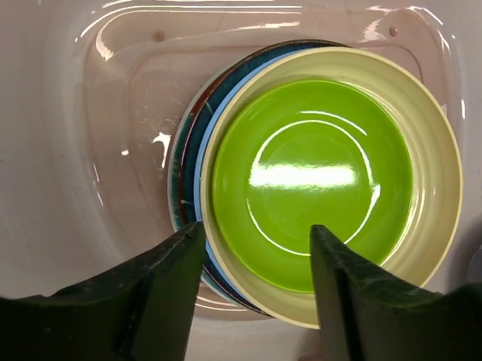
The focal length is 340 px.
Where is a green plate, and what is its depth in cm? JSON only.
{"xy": [313, 153], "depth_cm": 23.4}
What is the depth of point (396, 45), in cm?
31.0
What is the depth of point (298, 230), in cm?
23.7
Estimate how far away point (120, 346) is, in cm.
7.1
